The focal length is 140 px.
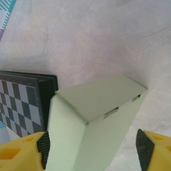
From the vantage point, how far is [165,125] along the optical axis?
0.512ft

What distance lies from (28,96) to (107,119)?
9.17 inches

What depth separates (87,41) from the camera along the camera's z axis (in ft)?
0.689

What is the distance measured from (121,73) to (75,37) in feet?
0.327

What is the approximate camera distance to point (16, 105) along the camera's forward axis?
36.5 centimetres

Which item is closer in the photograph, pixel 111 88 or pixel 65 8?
pixel 111 88

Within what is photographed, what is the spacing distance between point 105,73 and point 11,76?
0.249 m

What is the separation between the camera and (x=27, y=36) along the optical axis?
33.5 cm

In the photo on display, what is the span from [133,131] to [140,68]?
8.6 cm

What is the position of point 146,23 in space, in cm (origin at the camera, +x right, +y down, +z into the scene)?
(6.6, -6.7, 14.8)

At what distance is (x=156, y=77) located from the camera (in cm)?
15.2

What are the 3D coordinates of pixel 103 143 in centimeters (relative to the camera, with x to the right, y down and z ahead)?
(1.8, 6.0, 14.3)

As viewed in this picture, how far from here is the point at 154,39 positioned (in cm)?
14.6

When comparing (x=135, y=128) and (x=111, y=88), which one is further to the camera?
(x=135, y=128)

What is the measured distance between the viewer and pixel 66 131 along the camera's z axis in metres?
0.114

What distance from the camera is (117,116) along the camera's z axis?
130 mm
